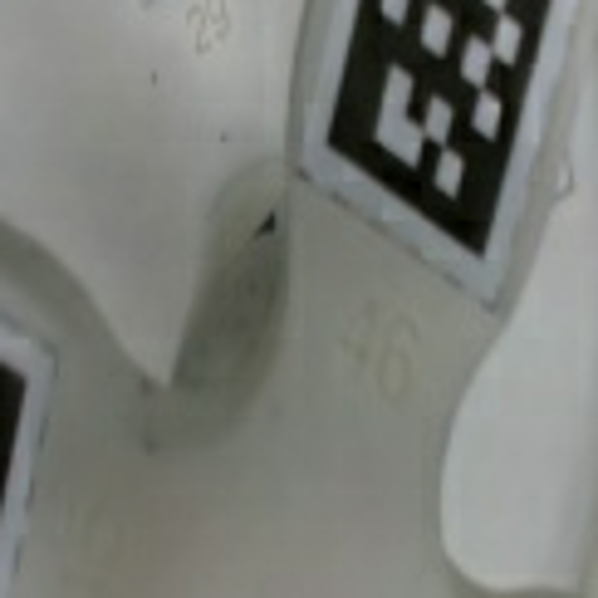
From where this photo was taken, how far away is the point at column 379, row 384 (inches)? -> about 3.4 in
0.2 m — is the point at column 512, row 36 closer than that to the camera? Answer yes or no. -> yes
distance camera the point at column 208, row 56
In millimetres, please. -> about 184 mm
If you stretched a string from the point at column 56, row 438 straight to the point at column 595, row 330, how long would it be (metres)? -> about 0.153 m
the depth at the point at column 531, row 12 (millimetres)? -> about 82 mm
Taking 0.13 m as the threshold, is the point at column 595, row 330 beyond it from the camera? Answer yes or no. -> yes
